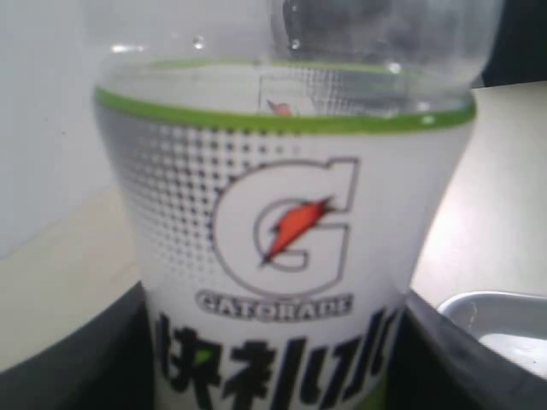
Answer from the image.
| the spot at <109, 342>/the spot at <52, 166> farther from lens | the spot at <52, 166> |
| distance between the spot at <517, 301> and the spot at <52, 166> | 17 inches |
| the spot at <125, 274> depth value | 13 inches |
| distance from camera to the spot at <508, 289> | 9 inches |
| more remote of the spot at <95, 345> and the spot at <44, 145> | the spot at <44, 145> |
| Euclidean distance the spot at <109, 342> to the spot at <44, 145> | 16 inches |
